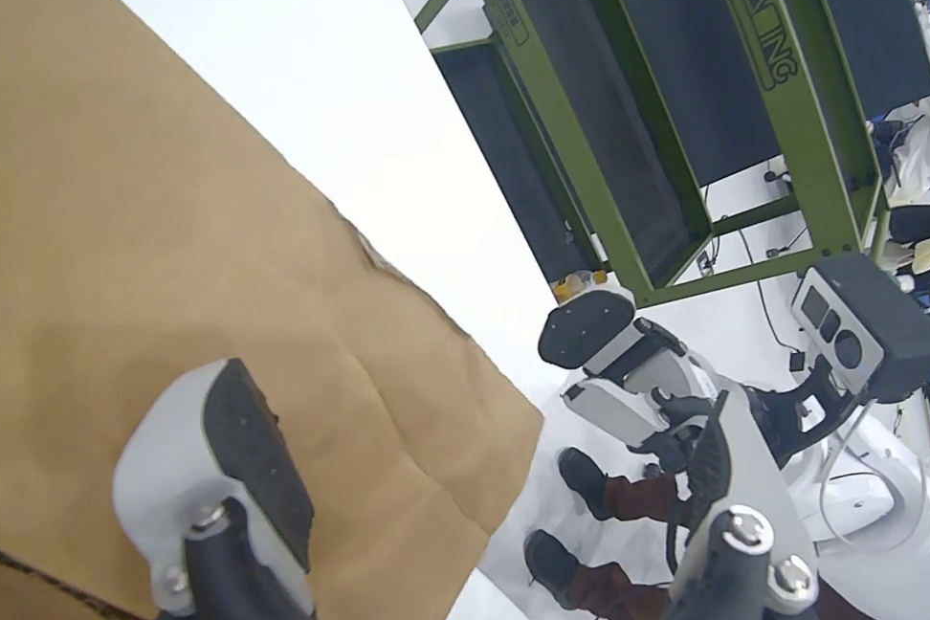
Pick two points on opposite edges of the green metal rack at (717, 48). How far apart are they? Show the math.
Actual span ~ 60.0 cm
Edge pixels: (524, 122), (828, 7)
Span in pixels = sqrt((828 - 524)**2 + (122 - 7)**2) = 325 px
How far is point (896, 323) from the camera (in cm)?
18.9
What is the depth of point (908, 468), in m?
0.28
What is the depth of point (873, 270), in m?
0.21
